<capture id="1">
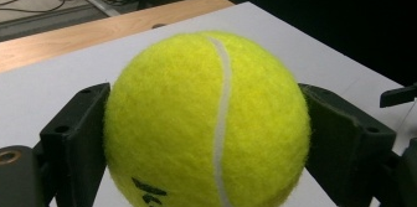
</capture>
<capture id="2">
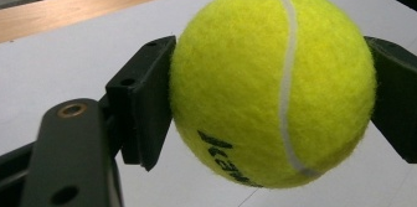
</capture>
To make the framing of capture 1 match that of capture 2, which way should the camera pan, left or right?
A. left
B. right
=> A
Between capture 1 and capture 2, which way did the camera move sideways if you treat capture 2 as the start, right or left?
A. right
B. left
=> A
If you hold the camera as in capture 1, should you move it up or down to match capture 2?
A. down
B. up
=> A
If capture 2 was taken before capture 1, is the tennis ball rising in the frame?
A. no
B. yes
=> A
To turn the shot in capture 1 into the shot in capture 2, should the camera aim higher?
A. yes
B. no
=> B
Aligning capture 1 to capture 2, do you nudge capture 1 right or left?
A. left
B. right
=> B
